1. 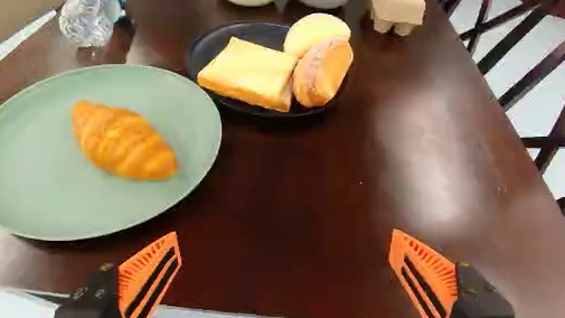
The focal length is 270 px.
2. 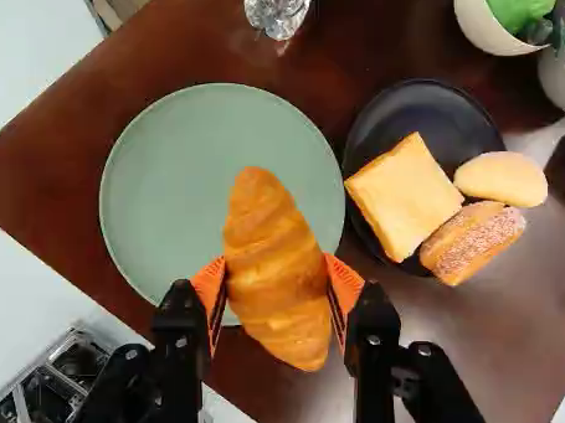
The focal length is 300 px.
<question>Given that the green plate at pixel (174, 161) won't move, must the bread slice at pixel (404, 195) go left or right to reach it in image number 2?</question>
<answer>left</answer>
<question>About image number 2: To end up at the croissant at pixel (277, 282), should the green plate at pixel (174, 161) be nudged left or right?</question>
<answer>right</answer>
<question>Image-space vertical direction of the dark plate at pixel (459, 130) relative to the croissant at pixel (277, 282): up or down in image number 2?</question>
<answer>up</answer>
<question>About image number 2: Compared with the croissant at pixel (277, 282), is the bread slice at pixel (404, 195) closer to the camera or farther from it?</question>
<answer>farther</answer>
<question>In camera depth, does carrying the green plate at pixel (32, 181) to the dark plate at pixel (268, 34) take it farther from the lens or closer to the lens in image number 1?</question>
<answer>farther</answer>
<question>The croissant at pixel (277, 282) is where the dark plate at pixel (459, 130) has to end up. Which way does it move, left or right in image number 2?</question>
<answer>left</answer>
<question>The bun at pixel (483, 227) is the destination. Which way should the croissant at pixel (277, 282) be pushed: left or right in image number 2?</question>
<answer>right</answer>
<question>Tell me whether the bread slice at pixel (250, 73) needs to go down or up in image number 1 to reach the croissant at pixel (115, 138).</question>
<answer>down</answer>
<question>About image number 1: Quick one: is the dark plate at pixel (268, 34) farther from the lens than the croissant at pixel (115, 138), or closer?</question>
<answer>farther</answer>
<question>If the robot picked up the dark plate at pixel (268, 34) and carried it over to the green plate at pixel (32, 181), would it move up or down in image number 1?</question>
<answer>down</answer>
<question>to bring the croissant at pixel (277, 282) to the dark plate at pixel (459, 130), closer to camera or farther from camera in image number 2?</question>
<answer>farther</answer>
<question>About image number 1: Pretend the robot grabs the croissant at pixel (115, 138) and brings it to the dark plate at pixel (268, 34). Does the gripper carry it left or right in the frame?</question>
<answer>right</answer>
